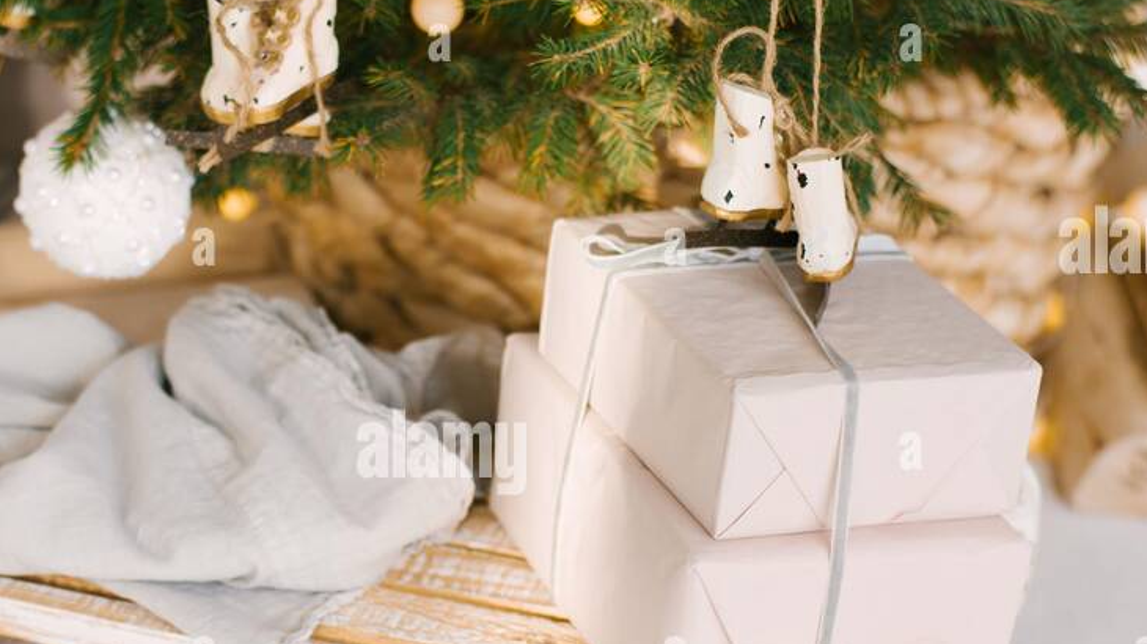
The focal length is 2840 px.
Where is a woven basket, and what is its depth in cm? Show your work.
Pixel: (509, 230)
Edge pixels: (289, 261), (1092, 193)
Size in the image = √((1092 - 289)² + (261 - 193)²) = 806 px
Real size ≈ 65.1 cm
Distance from the camera = focal length · real size / size in the image = 2840 · 65.1 / 806 = 229.4 cm
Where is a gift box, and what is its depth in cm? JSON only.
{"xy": [747, 591], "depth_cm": 167.4}
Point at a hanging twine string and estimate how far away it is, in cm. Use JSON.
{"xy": [773, 10], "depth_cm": 170.6}
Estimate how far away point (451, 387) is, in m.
2.073
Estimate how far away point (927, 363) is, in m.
1.680
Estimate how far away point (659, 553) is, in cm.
169.9
